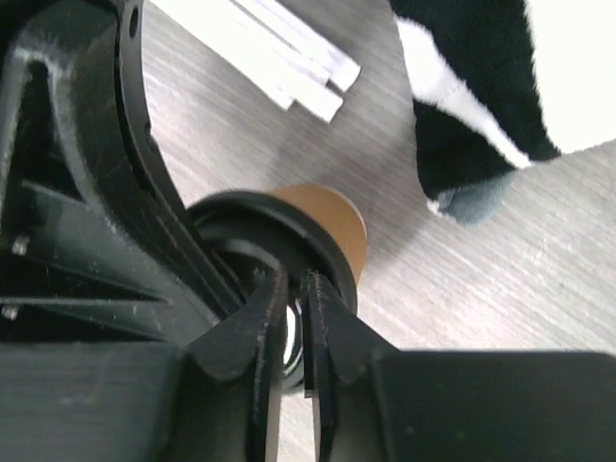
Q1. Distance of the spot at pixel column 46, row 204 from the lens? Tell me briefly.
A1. Roughly 110 mm.

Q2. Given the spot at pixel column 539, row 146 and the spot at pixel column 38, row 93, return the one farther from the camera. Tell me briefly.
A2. Farther: the spot at pixel column 539, row 146

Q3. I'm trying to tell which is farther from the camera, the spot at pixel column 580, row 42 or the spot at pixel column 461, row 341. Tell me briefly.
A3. The spot at pixel column 461, row 341 is further.

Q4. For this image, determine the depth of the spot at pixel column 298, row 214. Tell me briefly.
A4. 160 mm or so.

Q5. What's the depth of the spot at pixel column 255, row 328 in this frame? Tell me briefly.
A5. 95 mm, roughly.

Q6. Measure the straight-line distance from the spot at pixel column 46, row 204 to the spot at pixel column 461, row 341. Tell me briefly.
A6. Looks like 220 mm.

